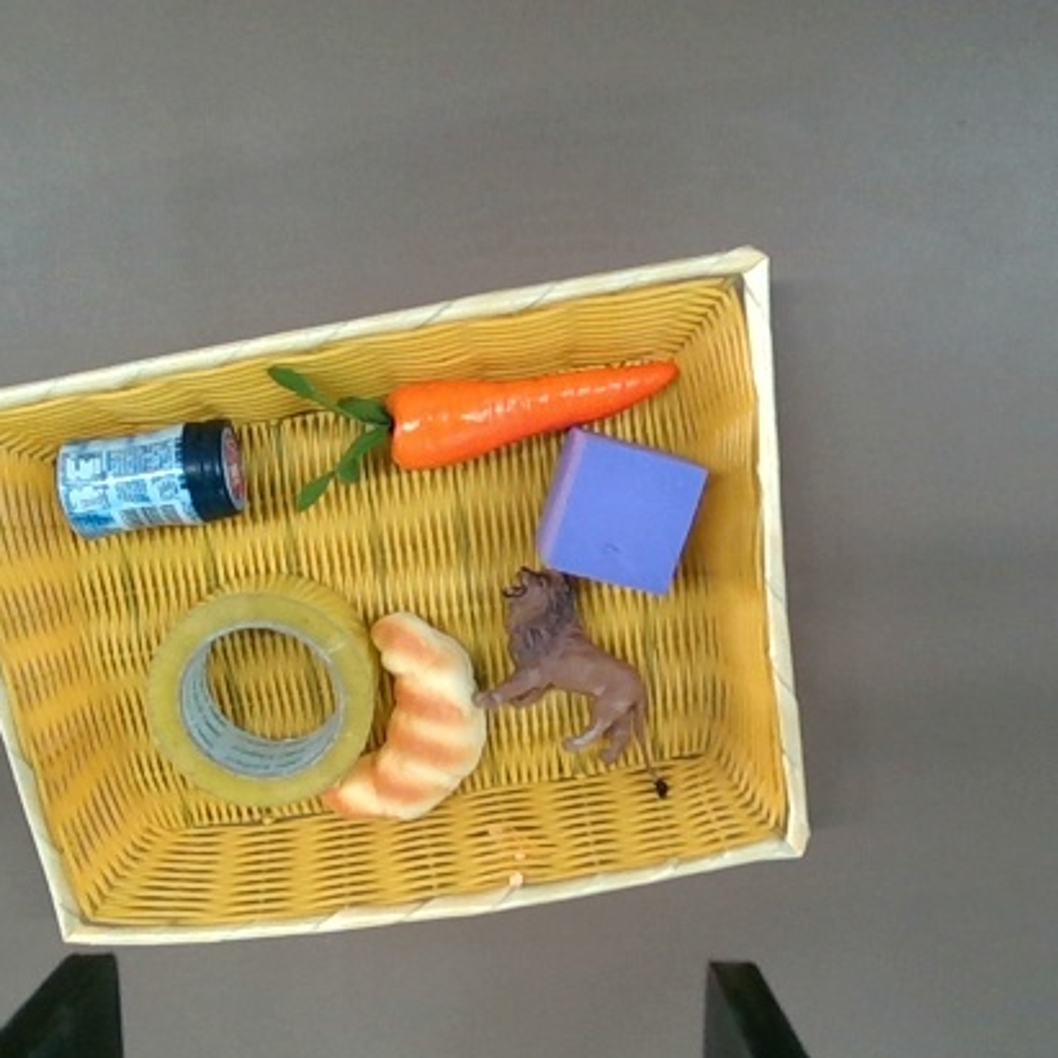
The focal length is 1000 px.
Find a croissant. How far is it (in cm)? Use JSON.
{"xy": [438, 727], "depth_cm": 50.7}
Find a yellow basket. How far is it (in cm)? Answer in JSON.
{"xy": [153, 861], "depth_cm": 55.3}
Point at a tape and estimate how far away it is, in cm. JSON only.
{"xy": [256, 770], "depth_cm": 50.7}
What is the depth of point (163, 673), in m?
0.486
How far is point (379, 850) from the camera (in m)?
0.538
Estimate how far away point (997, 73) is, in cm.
46.7
